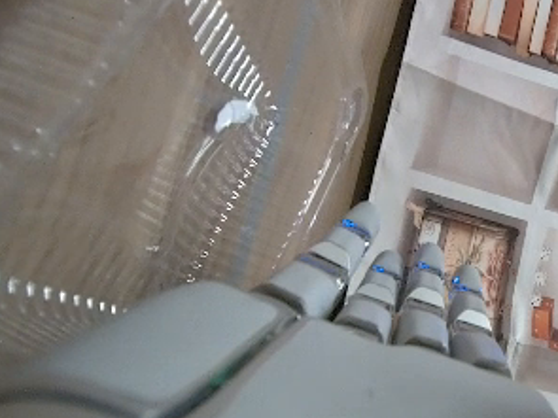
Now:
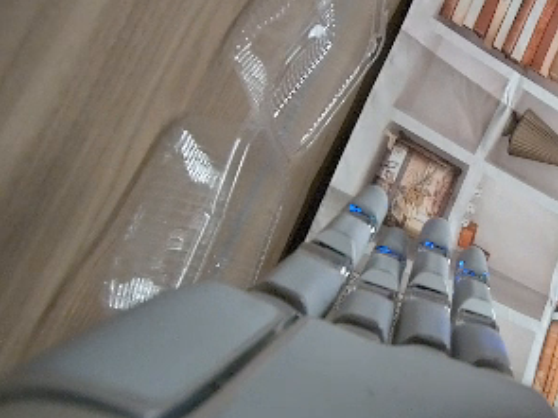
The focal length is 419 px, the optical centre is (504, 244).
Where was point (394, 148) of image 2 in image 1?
[423, 224]
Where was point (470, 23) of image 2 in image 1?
[493, 29]
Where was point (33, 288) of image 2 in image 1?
out of view
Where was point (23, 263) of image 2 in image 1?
out of view
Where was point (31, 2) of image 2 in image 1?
out of view
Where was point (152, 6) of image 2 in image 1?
out of view
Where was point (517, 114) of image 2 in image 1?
out of view
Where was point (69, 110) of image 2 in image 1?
out of view
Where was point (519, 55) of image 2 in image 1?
out of view
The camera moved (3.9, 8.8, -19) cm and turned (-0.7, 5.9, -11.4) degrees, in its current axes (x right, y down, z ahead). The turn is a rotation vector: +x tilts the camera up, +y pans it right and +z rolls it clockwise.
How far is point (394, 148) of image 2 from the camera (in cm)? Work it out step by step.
Same point in image 1: (423, 224)
Lens distortion: small, but non-square pixels can throw off triangulation
Estimated depth ≈ 64.0 cm
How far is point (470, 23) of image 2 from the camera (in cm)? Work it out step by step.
Same point in image 1: (493, 29)
Lens distortion: small, but non-square pixels can throw off triangulation
Estimated depth ≈ 66.9 cm
